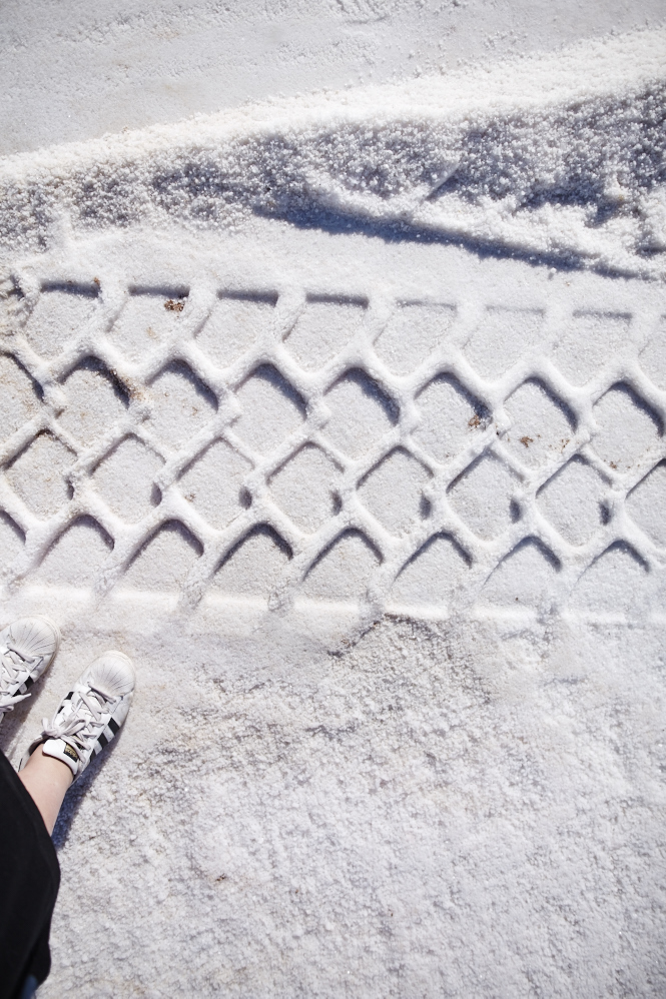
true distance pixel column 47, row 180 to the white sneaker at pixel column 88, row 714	86.1 cm
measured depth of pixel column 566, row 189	106.8 cm
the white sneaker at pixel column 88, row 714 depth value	107.9 cm
